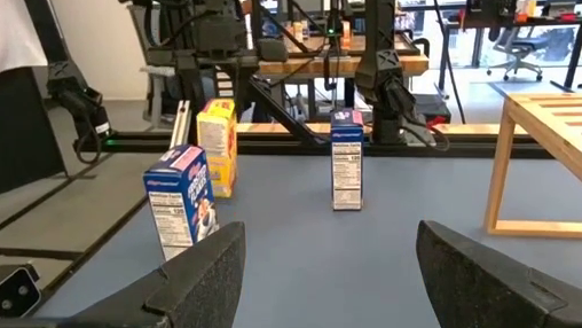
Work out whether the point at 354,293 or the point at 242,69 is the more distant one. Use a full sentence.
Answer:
Comparing the point at 354,293 with the point at 242,69, the object at greater depth is the point at 242,69.
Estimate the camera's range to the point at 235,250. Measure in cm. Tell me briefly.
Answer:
The point at 235,250 appears at a camera distance of 9.3cm.
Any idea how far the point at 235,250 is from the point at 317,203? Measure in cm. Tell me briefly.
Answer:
The point at 235,250 and the point at 317,203 are 45.0cm apart.
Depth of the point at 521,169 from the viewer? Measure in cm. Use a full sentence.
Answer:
The z-distance from the camera to the point at 521,169 is 59.3cm.
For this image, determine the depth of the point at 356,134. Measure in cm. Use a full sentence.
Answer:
The estimated depth of the point at 356,134 from the camera is 46.0cm.
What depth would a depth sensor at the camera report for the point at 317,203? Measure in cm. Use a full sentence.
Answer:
Looking through the camera, the point at 317,203 is about 53.8cm away.
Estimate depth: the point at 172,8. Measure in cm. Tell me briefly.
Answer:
The point at 172,8 sits 50.5cm from the camera.
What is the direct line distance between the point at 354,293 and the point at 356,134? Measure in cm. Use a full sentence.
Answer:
The point at 356,134 lies at a distance from the point at 354,293 of about 19.0cm.
